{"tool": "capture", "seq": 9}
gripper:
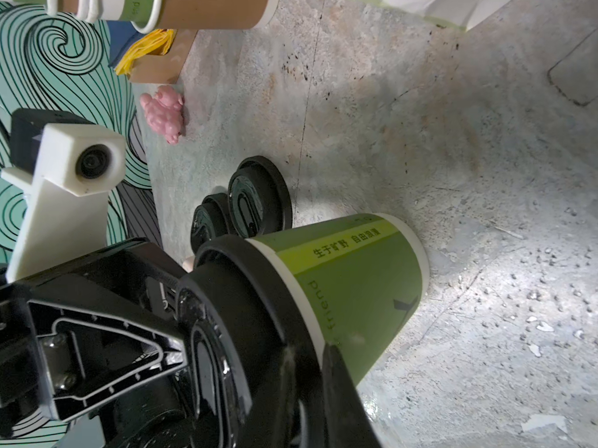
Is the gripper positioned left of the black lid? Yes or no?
No
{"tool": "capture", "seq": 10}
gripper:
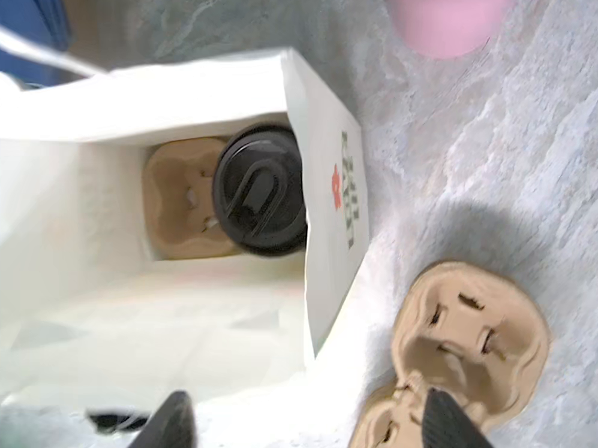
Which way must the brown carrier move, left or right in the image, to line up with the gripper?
right
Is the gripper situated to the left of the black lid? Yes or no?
No
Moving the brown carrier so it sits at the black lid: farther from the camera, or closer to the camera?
closer
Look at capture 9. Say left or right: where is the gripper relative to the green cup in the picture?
left
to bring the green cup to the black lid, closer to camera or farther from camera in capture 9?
farther
